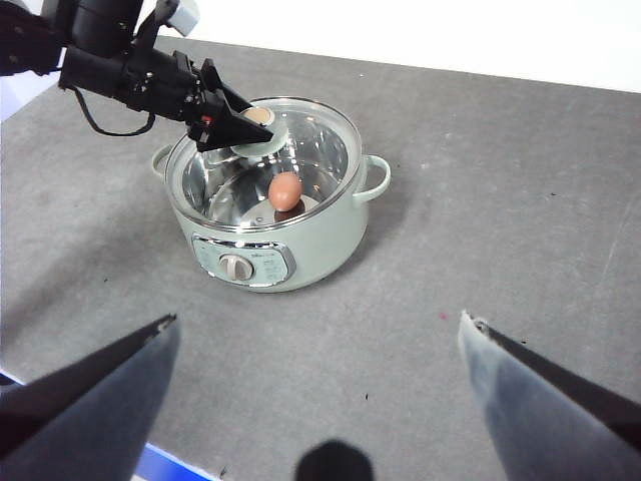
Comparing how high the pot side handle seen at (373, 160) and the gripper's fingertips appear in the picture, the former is higher.
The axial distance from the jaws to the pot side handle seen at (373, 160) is 16.8 in.
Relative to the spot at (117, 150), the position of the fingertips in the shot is lower.
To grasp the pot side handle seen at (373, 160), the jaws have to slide right.
